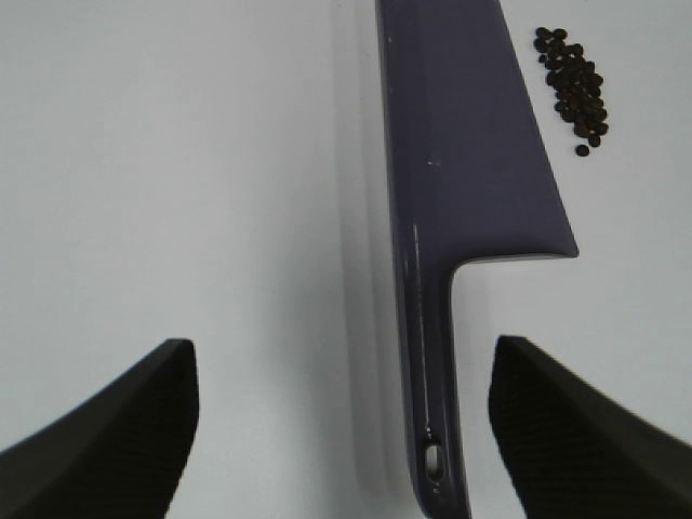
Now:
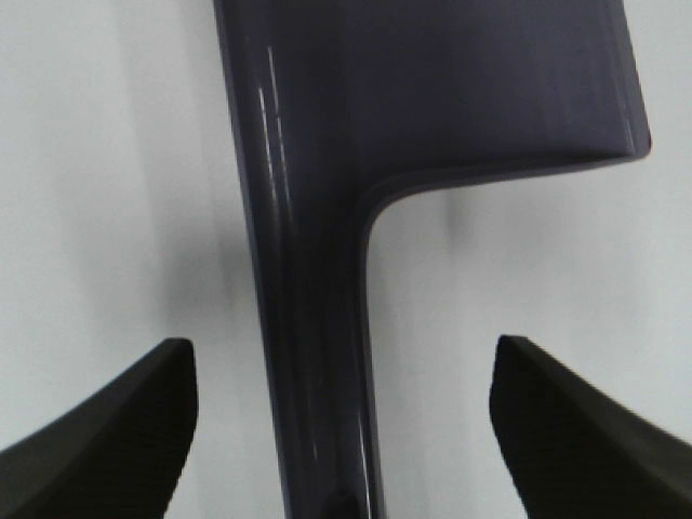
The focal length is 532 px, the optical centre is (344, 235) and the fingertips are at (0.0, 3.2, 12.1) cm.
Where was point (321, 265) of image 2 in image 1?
[427, 298]
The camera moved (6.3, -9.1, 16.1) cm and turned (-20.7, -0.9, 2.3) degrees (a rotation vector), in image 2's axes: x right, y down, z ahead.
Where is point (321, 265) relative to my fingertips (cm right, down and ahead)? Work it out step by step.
Same point in image 1: (427, 298)
Lens distortion: small
With the camera's turn undone = (427, 298) rotated by (20.7, 0.9, -2.3) degrees = (436, 99)
Disparity in y = 99 − 265 = -166 px
Pixels from centre = 99 − 235 = -136 px
Depth = (focal length × move down − pixels from centre × move ahead) / disparity = (532 × (-9.1) − (-136) × 16.1) / (-166) = (-4841.2 − (-2189.6)) / (-166) = -2651.6 / (-166) = 16.0 cm
Right of the camera = (x − centre x) × depth / focal length = (321 − 344) × 16.0 / 532 = -0.7 cm
Down from the camera = (y − centre y) × depth / focal length = (265 − 235) × 16.0 / 532 = 0.9 cm
From the fingertips = (right, down, depth) − fingertips = (-0.7, 0.9, 16.0) − (0.0, 3.2, 12.1) = (-0.7, -2.3, 3.9) cm
Between the fingers? no
